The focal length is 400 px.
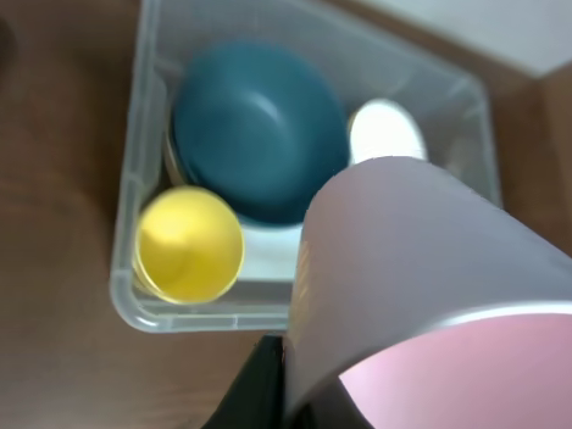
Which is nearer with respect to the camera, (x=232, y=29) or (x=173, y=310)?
(x=173, y=310)

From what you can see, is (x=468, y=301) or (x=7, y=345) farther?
(x=7, y=345)

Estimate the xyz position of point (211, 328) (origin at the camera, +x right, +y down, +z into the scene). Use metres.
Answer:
(-0.045, 0.069, 0.240)

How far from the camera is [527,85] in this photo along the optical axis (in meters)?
0.845

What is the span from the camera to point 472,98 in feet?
1.496

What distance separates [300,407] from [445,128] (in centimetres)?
48.2

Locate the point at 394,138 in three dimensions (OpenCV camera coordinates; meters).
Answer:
(0.127, -0.090, 0.469)

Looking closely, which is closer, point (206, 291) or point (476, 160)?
point (206, 291)

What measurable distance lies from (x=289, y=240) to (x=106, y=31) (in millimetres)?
280

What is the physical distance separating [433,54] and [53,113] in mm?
596

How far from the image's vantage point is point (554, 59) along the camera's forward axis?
0.790m

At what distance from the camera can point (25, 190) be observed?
1.037 ft

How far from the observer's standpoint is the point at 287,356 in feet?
0.258

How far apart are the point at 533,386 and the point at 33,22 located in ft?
1.433

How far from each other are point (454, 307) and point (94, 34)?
419 millimetres

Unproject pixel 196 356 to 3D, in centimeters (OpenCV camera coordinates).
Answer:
(-8.2, 13.1, 36.2)

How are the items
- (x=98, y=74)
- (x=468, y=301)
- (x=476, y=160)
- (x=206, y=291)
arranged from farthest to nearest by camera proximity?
(x=476, y=160) → (x=98, y=74) → (x=206, y=291) → (x=468, y=301)

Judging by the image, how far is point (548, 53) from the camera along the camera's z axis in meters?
0.766

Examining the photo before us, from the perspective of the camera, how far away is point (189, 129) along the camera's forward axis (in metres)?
0.368

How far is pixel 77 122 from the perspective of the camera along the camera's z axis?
0.348 metres

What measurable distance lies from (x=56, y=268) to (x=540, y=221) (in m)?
0.796

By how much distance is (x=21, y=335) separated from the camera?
11.60 inches

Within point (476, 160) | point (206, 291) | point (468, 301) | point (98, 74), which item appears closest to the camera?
point (468, 301)
